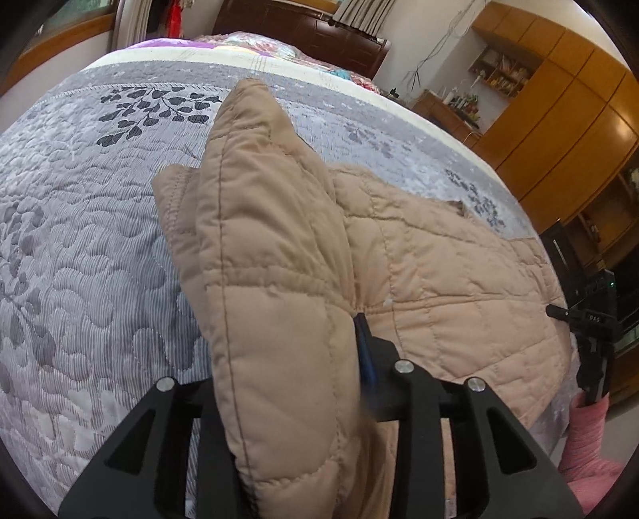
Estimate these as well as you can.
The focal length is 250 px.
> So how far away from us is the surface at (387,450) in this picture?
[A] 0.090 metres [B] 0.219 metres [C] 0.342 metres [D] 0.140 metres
A
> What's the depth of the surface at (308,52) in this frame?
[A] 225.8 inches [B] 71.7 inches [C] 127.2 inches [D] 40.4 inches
B
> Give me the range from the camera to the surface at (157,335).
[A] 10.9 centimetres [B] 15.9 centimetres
A
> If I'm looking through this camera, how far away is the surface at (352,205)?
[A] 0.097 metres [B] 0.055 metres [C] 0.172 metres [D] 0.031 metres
C
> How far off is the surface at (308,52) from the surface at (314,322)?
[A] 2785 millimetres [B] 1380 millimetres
A
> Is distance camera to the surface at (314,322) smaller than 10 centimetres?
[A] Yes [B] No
A
